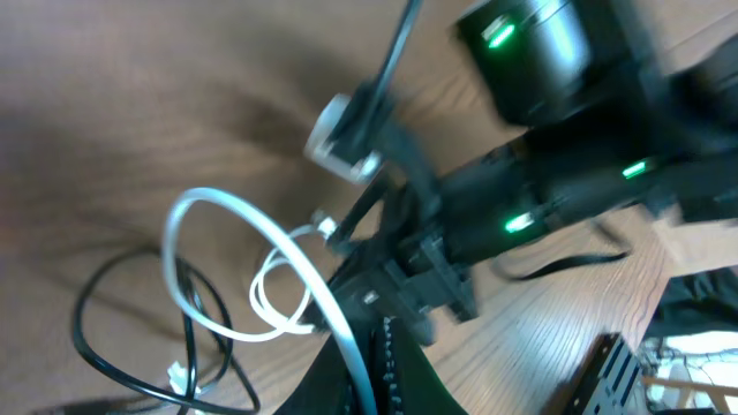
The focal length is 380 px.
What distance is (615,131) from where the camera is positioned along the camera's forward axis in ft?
0.527

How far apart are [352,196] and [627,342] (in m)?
0.499

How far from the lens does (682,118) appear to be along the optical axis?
141mm

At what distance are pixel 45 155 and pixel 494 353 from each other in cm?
44.3

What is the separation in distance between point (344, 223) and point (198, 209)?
0.393ft

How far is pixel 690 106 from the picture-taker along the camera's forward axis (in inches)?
5.63

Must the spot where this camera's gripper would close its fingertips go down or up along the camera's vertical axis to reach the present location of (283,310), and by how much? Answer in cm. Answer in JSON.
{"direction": "down", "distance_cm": 5.1}

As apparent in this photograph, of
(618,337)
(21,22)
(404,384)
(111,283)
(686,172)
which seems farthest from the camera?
(618,337)

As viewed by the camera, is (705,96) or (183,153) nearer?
(705,96)

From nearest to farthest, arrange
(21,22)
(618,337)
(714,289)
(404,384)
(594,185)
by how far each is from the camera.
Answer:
1. (404,384)
2. (594,185)
3. (21,22)
4. (618,337)
5. (714,289)

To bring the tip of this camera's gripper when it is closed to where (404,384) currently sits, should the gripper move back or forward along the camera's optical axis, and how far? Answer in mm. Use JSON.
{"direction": "back", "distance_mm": 32}

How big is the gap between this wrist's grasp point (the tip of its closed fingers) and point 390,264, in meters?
0.088

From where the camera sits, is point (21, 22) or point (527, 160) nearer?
point (527, 160)

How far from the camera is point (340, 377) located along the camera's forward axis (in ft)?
0.212

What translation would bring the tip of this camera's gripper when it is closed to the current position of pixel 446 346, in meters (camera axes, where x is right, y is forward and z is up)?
(0.078, 0.290, -0.109)

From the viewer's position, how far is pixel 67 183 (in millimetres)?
260

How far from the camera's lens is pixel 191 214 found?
297mm

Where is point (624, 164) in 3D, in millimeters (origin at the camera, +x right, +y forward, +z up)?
(107, 158, 19)

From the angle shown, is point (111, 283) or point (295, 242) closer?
point (111, 283)

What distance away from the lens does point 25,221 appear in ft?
0.791

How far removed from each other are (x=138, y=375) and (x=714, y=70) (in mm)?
344

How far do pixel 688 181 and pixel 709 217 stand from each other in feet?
0.055

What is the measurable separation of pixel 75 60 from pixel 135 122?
0.064 m

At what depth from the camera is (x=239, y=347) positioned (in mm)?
282

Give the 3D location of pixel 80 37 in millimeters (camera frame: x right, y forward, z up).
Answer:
(-236, 300, 138)

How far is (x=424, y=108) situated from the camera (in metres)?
0.505

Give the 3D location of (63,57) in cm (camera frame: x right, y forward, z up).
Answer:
(-24.0, 28.8, 11.8)
